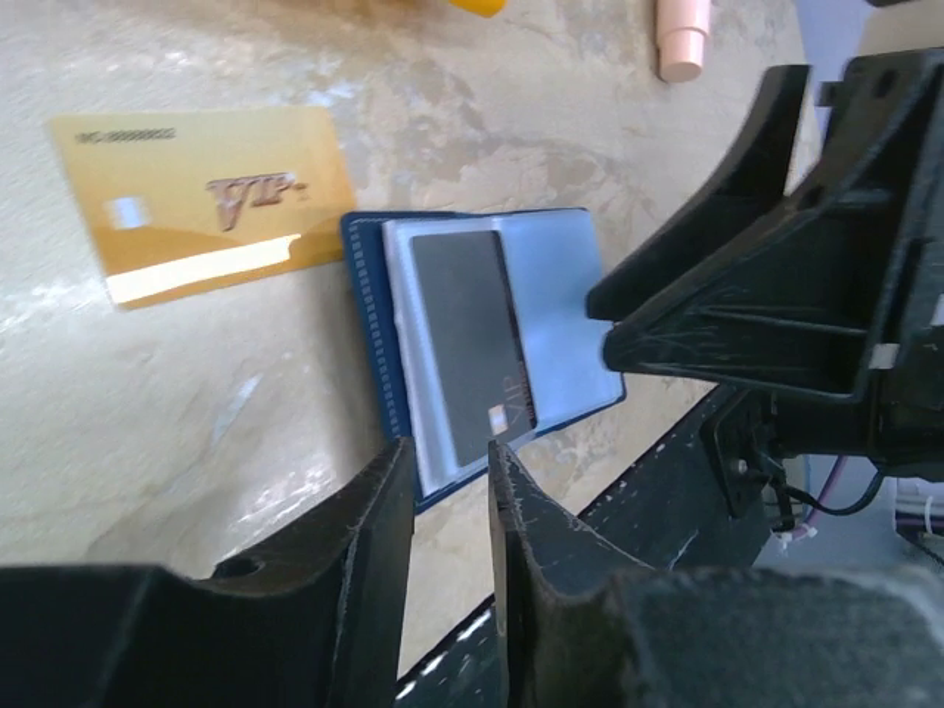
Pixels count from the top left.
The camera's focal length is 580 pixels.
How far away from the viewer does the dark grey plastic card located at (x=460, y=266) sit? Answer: 218 mm
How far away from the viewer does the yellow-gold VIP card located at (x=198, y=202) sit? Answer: 173 mm
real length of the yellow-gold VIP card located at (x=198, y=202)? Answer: 84 mm
